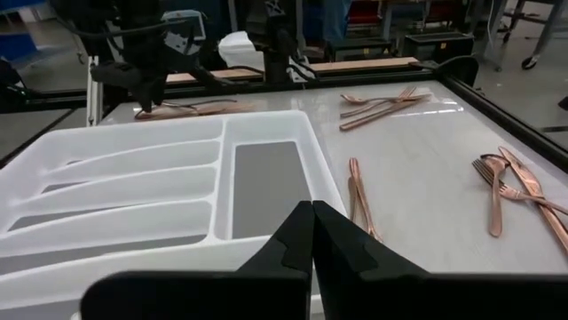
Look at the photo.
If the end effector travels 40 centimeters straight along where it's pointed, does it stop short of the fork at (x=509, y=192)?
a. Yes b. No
b.
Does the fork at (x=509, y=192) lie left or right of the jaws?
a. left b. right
b.
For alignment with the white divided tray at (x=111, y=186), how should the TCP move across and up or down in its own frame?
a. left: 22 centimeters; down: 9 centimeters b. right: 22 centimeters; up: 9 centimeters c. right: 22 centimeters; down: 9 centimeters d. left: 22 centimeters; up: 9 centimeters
a.
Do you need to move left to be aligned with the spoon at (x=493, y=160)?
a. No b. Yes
a.
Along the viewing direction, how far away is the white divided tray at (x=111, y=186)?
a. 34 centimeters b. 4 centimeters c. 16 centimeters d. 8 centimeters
a.
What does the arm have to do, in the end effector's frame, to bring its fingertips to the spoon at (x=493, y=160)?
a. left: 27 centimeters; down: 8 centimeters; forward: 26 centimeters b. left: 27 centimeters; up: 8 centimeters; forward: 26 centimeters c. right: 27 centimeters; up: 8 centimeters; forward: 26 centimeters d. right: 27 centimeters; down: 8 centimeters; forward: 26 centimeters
d.
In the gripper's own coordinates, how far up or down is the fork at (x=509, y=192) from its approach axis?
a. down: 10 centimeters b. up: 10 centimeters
a.
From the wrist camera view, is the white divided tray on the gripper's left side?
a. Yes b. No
a.
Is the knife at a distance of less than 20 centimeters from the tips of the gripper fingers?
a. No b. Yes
a.
